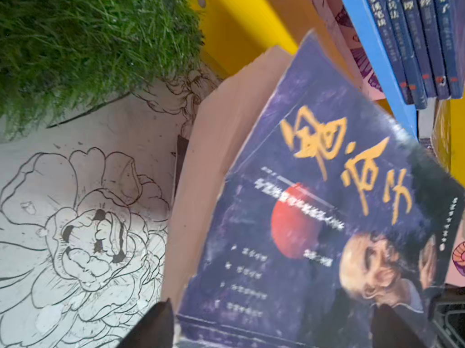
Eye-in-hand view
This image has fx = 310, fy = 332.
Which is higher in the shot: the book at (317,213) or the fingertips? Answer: The book at (317,213) is higher in the shot.
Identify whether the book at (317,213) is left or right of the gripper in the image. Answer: Looks like right.
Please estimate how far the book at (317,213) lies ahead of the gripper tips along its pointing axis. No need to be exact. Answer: Something like 59 millimeters.
